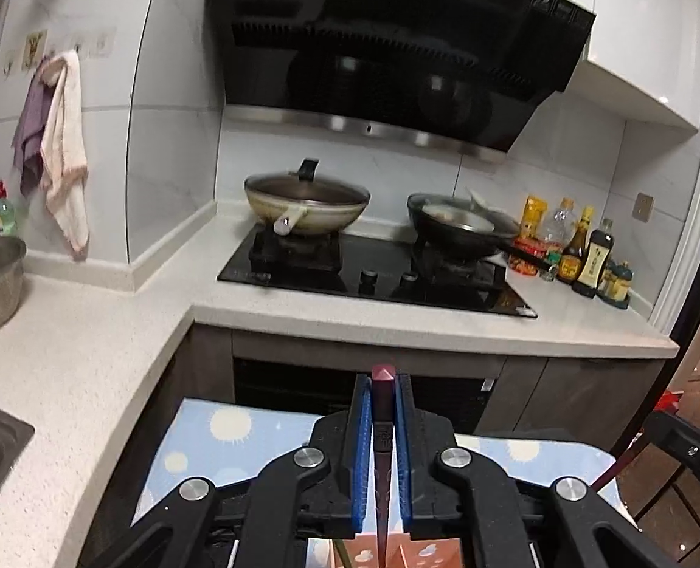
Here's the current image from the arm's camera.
At what distance from the camera does the dark red chopstick at (382, 458) appear in millimetres? Just the number.

116

What is the true 3D distance from the white L-shaped counter at (96, 331) to the dark red chopstick at (382, 458) in millimetres? Just the number.

606

In this picture, how far from the camera is the spot at pixel (318, 522) in millimetres? Just the number.

66

What distance separates the white L-shaped counter at (96, 331) from the camera in millimetres? Just the number.

528

How far apart are the spot at pixel (513, 533) and the spot at pixel (241, 104) in real space, point to point in millimetres? Just the number.

1164

Camera distance of the spot at pixel (624, 89) in millimetres? Just the number.

737

What depth would a depth sensor at the camera report for the spot at pixel (485, 95) in millimetres? Just the number.

916

